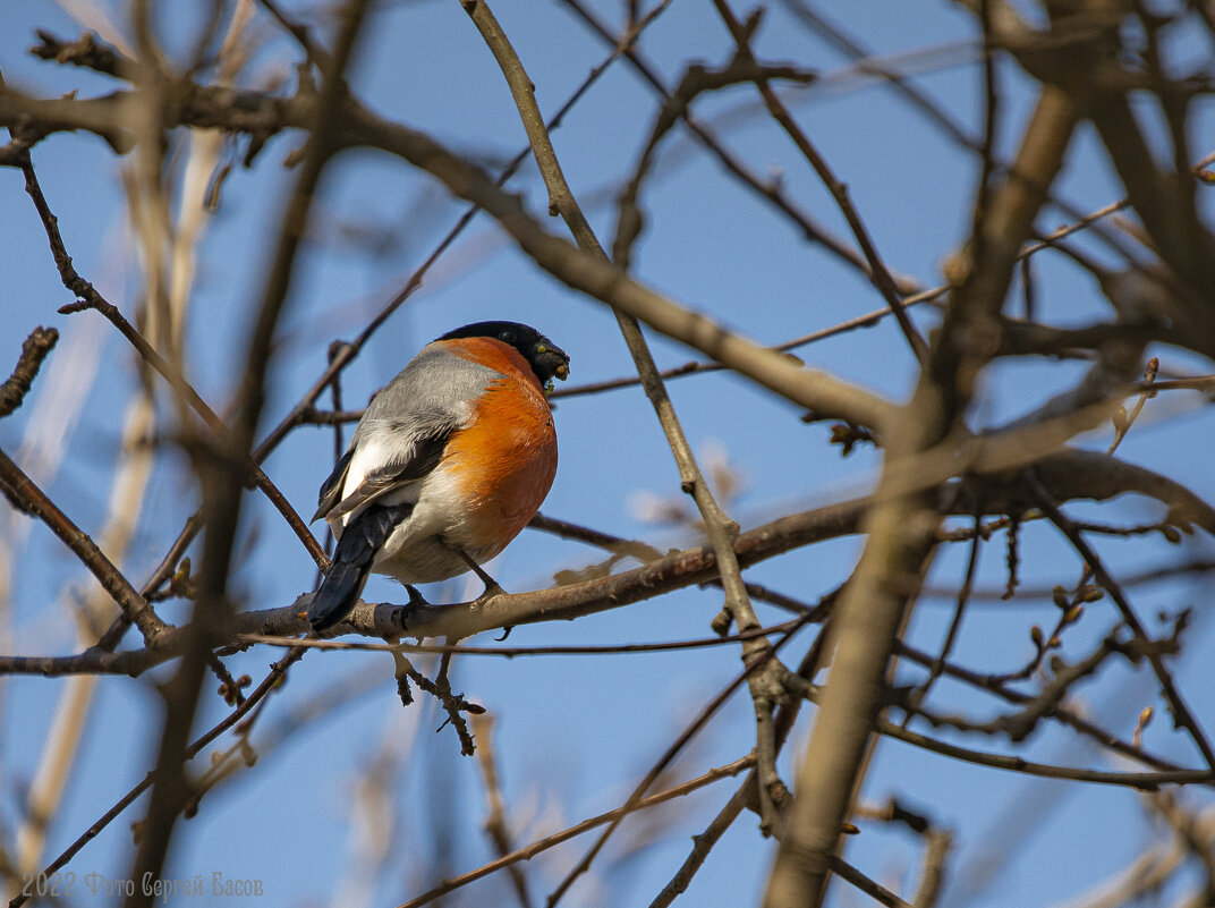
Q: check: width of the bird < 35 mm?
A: no
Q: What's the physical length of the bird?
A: about 145 mm
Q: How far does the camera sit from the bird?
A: about 667 mm
